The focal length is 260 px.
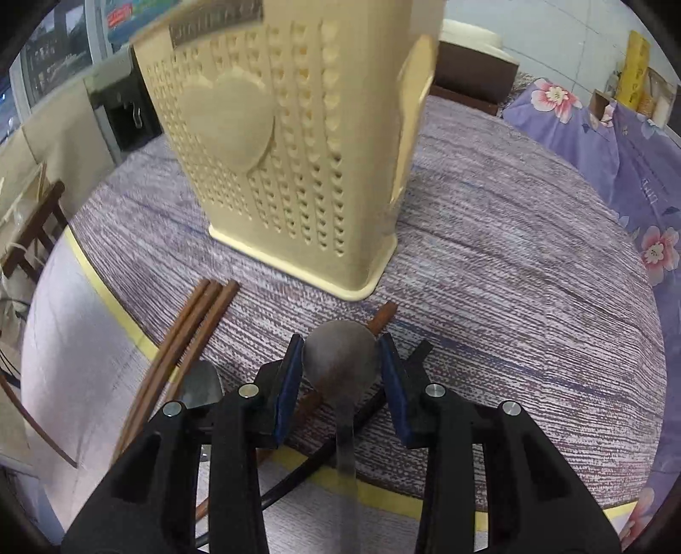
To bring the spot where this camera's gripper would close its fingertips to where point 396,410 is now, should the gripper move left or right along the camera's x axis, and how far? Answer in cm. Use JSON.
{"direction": "right", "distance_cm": 1.7}

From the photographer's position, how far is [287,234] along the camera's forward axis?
0.131 metres

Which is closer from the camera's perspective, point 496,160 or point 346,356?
point 346,356

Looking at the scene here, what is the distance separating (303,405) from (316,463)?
0.030 metres

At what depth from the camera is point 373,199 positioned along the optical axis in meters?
0.093

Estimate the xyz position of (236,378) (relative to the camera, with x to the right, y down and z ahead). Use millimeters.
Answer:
(-55, 55, 123)

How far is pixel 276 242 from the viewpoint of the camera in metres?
0.144

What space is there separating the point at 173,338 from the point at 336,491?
12.3 centimetres

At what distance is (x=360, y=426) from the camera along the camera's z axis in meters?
0.109

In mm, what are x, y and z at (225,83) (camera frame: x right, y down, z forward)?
(-41, -68, 67)

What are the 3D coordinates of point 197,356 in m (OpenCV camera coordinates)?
(-0.081, 0.046, 0.128)

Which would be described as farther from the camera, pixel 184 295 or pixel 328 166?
pixel 184 295

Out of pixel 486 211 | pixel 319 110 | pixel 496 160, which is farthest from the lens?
pixel 496 160

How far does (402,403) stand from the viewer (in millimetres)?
72

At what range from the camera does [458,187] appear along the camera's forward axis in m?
0.213

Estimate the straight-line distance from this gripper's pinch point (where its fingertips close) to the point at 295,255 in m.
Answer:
0.057

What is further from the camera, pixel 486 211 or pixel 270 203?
pixel 486 211

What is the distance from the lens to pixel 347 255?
122 mm

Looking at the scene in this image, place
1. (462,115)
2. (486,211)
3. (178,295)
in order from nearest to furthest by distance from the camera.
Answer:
(178,295)
(486,211)
(462,115)

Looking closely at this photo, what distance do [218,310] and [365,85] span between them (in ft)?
0.447

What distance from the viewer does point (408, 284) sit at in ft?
0.512

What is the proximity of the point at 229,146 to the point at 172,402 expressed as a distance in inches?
3.93

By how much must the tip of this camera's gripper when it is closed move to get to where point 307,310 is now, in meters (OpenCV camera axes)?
(-0.020, -0.016, 0.018)

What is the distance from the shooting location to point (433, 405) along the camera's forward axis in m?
0.069

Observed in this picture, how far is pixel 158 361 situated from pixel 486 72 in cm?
70.1

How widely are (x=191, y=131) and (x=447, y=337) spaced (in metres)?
0.171

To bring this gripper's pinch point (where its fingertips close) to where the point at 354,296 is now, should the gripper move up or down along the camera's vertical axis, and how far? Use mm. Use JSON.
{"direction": "up", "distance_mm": 24}
